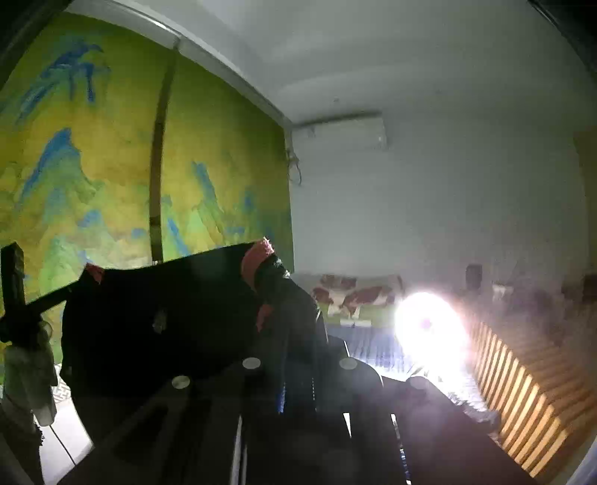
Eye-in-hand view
Operator: Depth-wise, which is further back, the spot at pixel (272, 193) or the spot at pixel (289, 247)?
(a) the spot at pixel (289, 247) (b) the spot at pixel (272, 193)
Robot: a
Operator: Measure the spot at pixel (385, 274) to the spot at pixel (272, 193), straight line.
(a) 2 feet (b) 19 feet (c) 4 feet (d) 9 feet
Robot: c
Operator: How far does the spot at pixel (238, 189) lie from the point of view of this shot?
(a) 7 feet (b) 5 feet (c) 2 feet (d) 3 feet
Robot: b
Operator: How long would a straight line from the spot at pixel (238, 189) to the spot at pixel (398, 230) be?
Robot: 4 feet
Operator: From the spot at pixel (449, 121), how far is the spot at pixel (289, 247)?
(a) 4 feet (b) 7 feet
Robot: b
Operator: Can you tell how much farther the camera is from the spot at pixel (449, 121) than from the spot at pixel (122, 130)?
(a) 4 feet (b) 1 foot (c) 2 feet (d) 3 feet
Robot: d
Operator: Need depth of the spot at pixel (385, 274) from the camera.
(a) 12 feet (b) 2 feet (c) 6 feet (d) 3 feet
Robot: c
Operator: Guess how far the spot at pixel (398, 230) is from the lens.
(a) 13 feet (b) 6 feet (c) 26 feet
Robot: b
